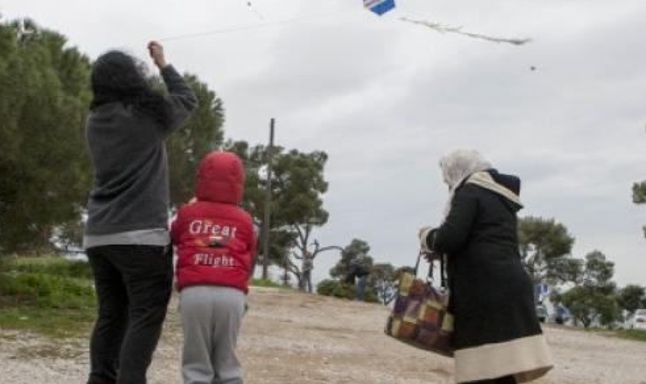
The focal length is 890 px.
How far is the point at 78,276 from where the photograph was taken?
17.9 m

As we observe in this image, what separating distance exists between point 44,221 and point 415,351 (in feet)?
14.6

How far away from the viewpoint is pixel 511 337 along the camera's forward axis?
12.4ft

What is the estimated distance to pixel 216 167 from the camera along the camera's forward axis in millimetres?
3773

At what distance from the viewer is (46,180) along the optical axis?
9.84 metres

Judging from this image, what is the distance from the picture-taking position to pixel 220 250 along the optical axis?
145 inches

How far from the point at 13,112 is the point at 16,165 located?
620mm

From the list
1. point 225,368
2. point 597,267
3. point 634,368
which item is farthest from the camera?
point 597,267

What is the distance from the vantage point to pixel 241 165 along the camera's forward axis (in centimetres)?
385

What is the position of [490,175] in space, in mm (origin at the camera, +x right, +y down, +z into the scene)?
(749, -74, 3952)

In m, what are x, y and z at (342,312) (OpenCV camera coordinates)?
(0.35, 2.15, 15.85)

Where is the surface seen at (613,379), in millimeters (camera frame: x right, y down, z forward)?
(2743, 1769, 8320)

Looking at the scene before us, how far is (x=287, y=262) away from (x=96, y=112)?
3847 centimetres

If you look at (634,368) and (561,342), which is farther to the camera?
(561,342)

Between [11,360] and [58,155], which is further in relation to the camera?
[58,155]

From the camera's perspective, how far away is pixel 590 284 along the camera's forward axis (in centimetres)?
4284

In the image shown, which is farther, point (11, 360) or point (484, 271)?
point (11, 360)

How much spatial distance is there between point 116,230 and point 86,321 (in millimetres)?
5887

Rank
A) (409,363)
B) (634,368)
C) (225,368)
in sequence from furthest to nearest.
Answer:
(634,368) → (409,363) → (225,368)

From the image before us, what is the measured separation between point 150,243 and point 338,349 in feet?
17.8

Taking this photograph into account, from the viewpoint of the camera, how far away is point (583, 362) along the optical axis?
9897mm

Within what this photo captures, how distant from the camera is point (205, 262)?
3.66m

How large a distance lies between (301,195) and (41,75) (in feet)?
105
